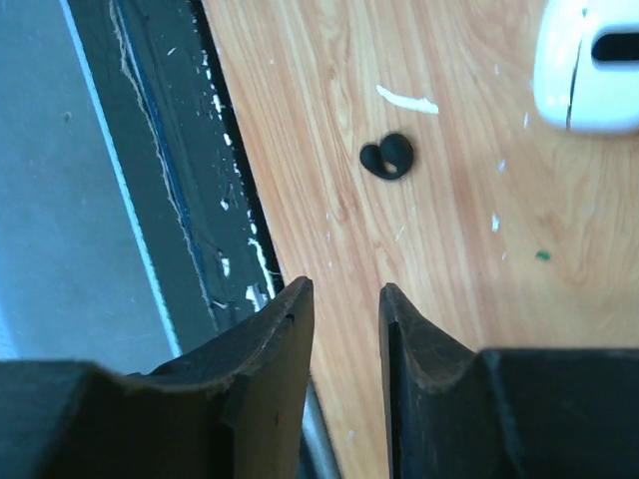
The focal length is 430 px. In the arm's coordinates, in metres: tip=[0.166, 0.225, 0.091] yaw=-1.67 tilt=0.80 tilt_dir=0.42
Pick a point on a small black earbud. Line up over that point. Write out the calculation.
Small black earbud: at (388, 159)
Where the gripper would land: (422, 244)
Gap right in the image ~ -0.012 m
Gap up in the image ~ 0.043 m
Image right, in the arm's axes = (cos(yaw), sin(yaw)) = (cos(-1.67), sin(-1.67)) = (-0.099, -0.995)
Image up, in the arm's axes = (-sin(yaw), cos(yaw)) = (0.995, -0.099)
Move = gap right * image right + gap up * image up = -0.012 * (-0.099, -0.995) + 0.043 * (0.995, -0.099) = (0.044, 0.008) m
New position = tip + move = (0.166, 0.225) + (0.044, 0.008) = (0.210, 0.233) m
Length of the move = sqrt(0.044**2 + 0.008**2) = 0.045 m
Lined up already (within 0.02 m)? 0.045 >= 0.02, so no
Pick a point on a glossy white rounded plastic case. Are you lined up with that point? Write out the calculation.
Glossy white rounded plastic case: at (600, 97)
Where the gripper would land: (422, 244)
Gap right in the image ~ 0.074 m
Gap up in the image ~ 0.065 m
Image right, in the arm's axes = (cos(yaw), sin(yaw)) = (cos(-1.67), sin(-1.67)) = (-0.099, -0.995)
Image up, in the arm's axes = (-sin(yaw), cos(yaw)) = (0.995, -0.099)
Move = gap right * image right + gap up * image up = 0.074 * (-0.099, -0.995) + 0.065 * (0.995, -0.099) = (0.057, -0.080) m
New position = tip + move = (0.166, 0.225) + (0.057, -0.080) = (0.223, 0.145) m
Length of the move = sqrt(0.057**2 + (-0.080)**2) = 0.098 m
Lined up (within 0.02 m)? 0.098 >= 0.02, so no
